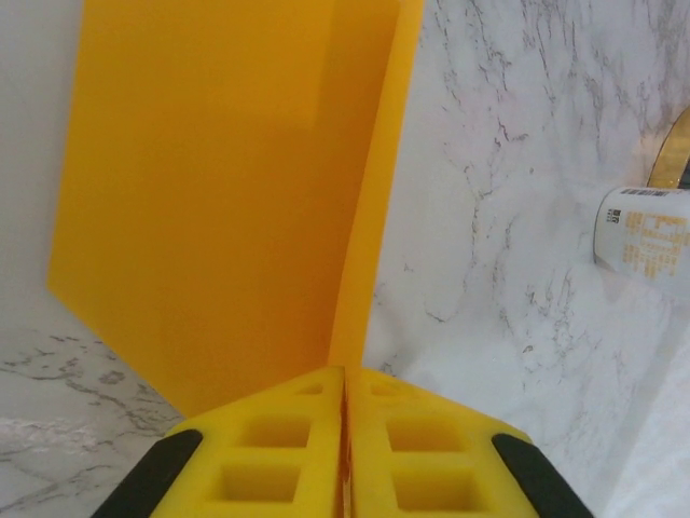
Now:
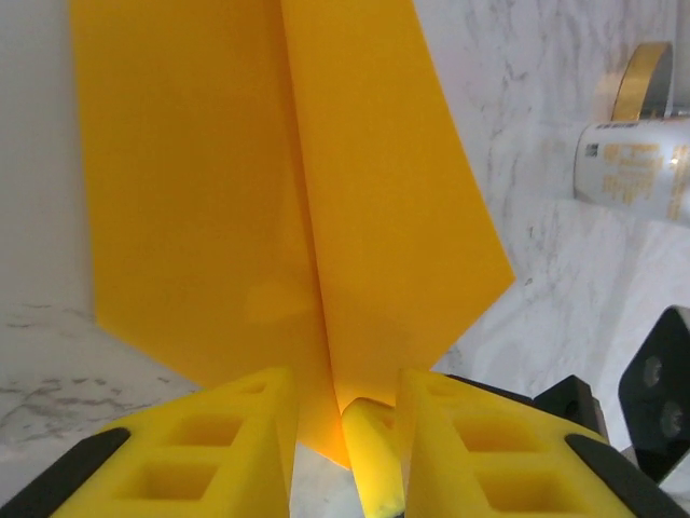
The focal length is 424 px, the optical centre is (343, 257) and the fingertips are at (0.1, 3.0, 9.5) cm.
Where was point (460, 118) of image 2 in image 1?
[435, 178]
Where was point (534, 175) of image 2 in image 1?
[537, 238]
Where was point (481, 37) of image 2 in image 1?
[465, 97]
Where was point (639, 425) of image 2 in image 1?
out of view
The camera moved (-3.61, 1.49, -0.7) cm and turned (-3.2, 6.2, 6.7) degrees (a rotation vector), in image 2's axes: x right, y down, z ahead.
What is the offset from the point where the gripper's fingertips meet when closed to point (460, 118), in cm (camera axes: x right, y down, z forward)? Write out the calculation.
In image 1: (435, 178)
Lens distortion: small
Without the rotation = (435, 178) rotated by (3.2, -6.2, -6.7) degrees = (378, 147)
Shift in x = 378 − 460 = -82 px
Pixels from centre = 378 − 343 = 35 px
Depth = (focal length × move right − pixels from centre × move ahead) ÷ shift = (424 × (-3.61) − 35 × (-0.7)) ÷ (-82) = (-1530.64 − (-24.5)) ÷ (-82) = -1506.14 ÷ (-82) = 18.4 cm
Right of the camera = (x − centre x) × depth ÷ focal length = (460 − 343) × 18.4 ÷ 424 = 5.1 cm
Down from the camera = (y − centre y) × depth ÷ focal length = (118 − 257) × 18.4 ÷ 424 = -6.0 cm
From the fingertips = (right, down, depth) − fingertips = (5.1, -6.0, 18.4) − (0.1, 3.0, 9.5) = (5.0, -9.0, 8.9) cm
Is that point where the fingertips would close? no
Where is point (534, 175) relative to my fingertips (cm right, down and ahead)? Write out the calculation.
In image 1: (537, 238)
Lens distortion: small
Without the rotation = (537, 238) rotated by (3.2, -6.2, -6.7) degrees = (480, 196)
Shift in x = 480 − 534 = -54 px
Pixels from centre = 480 − 343 = 137 px
Depth = (focal length × move right − pixels from centre × move ahead) ÷ shift = (424 × (-3.61) − 137 × (-0.7)) ÷ (-54) = (-1530.64 − (-95.9)) ÷ (-54) = -1434.74 ÷ (-54) = 26.6 cm
Right of the camera = (x − centre x) × depth ÷ focal length = (534 − 343) × 26.6 ÷ 424 = 12.0 cm
Down from the camera = (y − centre y) × depth ÷ focal length = (175 − 257) × 26.6 ÷ 424 = -5.1 cm
From the fingertips = (right, down, depth) − fingertips = (12.0, -5.1, 26.6) − (0.1, 3.0, 9.5) = (11.9, -8.1, 17.1) cm
Is that point where the fingertips would close? no
